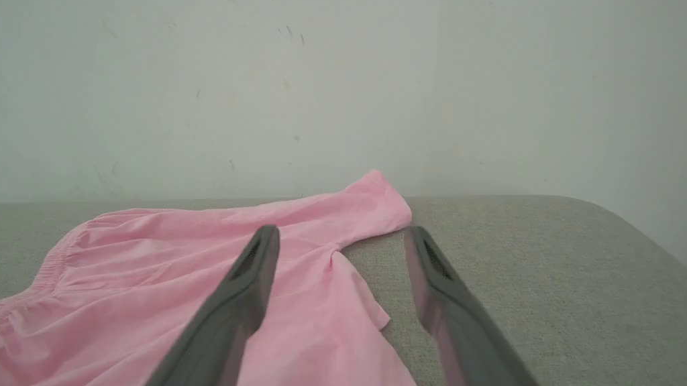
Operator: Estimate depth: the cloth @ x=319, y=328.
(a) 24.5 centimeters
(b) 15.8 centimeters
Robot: (a) 24.5 centimeters
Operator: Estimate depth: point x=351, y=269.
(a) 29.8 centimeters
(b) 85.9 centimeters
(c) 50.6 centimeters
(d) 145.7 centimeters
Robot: (a) 29.8 centimeters
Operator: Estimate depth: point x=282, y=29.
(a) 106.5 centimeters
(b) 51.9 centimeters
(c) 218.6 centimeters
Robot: (b) 51.9 centimeters
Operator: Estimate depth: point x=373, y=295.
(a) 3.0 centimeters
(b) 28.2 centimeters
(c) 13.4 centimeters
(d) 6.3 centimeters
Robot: (b) 28.2 centimeters
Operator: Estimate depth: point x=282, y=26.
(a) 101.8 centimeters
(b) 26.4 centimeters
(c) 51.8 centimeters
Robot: (c) 51.8 centimeters
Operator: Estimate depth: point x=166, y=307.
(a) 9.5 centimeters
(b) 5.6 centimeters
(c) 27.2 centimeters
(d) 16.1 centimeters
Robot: (c) 27.2 centimeters
